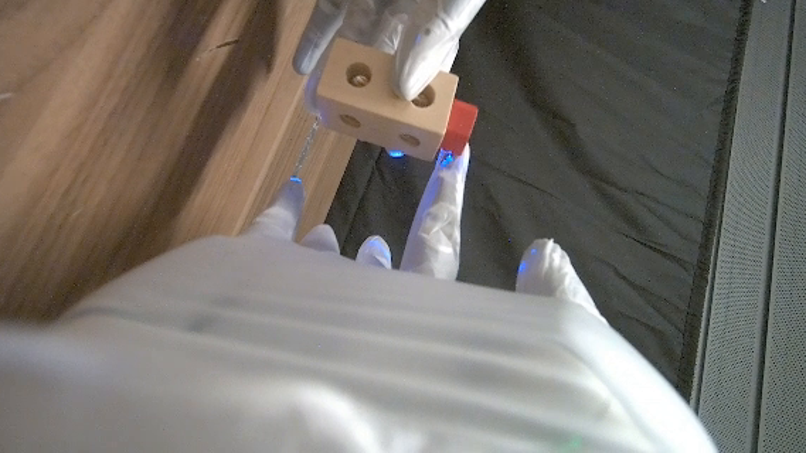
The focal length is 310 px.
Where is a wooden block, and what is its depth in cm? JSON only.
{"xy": [366, 112], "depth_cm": 13.3}
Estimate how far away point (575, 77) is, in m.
0.755
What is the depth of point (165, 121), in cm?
16.7
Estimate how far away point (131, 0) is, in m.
0.130
